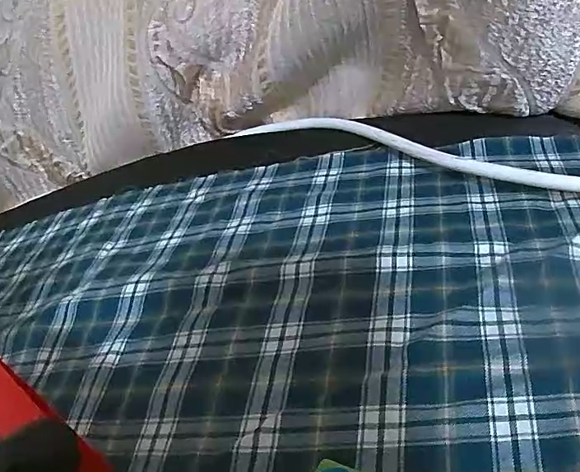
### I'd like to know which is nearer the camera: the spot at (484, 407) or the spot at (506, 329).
The spot at (484, 407).

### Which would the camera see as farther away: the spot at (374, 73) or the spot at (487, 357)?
The spot at (374, 73).

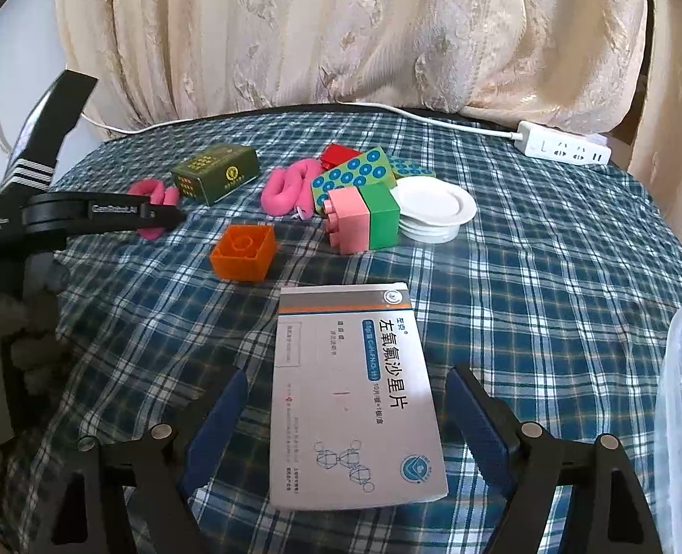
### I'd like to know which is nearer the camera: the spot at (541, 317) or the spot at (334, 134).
The spot at (541, 317).

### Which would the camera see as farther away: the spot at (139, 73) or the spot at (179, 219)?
The spot at (139, 73).

